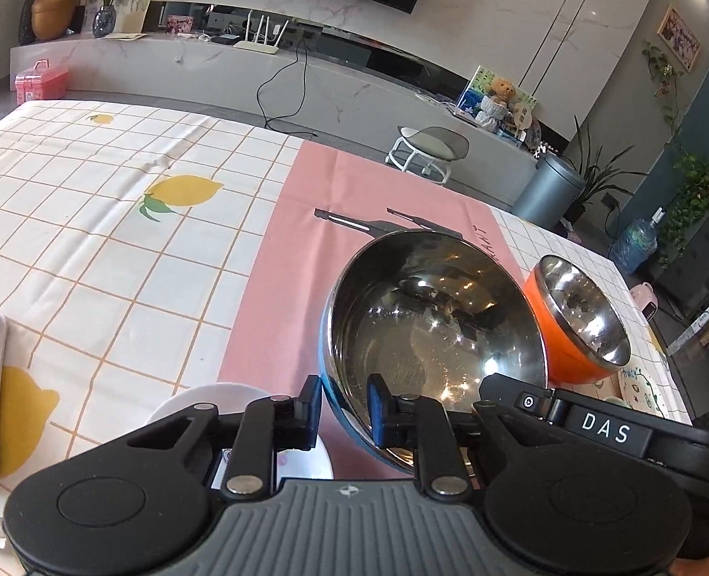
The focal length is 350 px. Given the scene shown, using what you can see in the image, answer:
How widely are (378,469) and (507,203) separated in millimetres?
1847

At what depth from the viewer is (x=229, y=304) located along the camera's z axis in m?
0.24

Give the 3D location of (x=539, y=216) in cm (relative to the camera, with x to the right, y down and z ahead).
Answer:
(93.1, -36.7, 156.3)

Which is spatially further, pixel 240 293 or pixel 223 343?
pixel 240 293

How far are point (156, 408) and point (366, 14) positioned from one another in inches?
71.05

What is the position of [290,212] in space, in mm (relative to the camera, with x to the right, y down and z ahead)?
(-62, -73, 332)

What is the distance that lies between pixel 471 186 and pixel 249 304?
5.568ft

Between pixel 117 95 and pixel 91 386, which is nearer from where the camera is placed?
pixel 91 386

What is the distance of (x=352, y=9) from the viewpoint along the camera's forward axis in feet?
4.22

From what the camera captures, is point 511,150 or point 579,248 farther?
point 511,150

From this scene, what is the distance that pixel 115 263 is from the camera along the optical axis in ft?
0.72

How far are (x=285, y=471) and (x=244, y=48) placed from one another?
163.3cm

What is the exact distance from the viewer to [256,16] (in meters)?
1.28

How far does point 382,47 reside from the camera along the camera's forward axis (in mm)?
1451

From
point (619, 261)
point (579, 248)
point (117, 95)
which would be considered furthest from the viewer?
point (619, 261)

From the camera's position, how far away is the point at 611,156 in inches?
66.38

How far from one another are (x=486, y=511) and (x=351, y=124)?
1659 millimetres

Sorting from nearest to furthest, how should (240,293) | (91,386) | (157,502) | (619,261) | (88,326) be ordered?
(157,502), (91,386), (88,326), (240,293), (619,261)

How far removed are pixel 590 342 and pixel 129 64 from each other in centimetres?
196.3

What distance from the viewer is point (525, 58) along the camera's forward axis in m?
1.39

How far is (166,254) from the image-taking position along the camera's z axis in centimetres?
24.5

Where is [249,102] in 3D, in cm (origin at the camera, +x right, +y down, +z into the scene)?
(-48.3, -86.4, 140.9)

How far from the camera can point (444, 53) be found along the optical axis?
1.43 m
